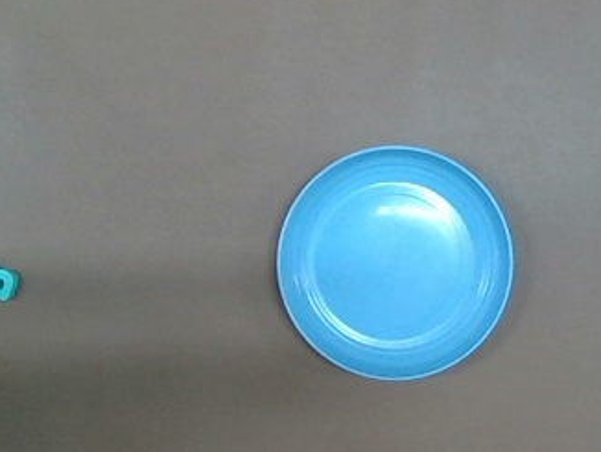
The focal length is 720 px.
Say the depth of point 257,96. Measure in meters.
Around 0.627 meters.

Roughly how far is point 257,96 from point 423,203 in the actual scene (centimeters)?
Around 17.1 centimeters.

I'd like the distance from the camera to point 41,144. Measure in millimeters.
Around 652 millimeters.

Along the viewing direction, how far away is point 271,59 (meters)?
Around 0.625 meters.

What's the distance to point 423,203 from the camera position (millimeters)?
Around 605 millimeters.

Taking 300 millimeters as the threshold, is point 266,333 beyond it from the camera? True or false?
True.

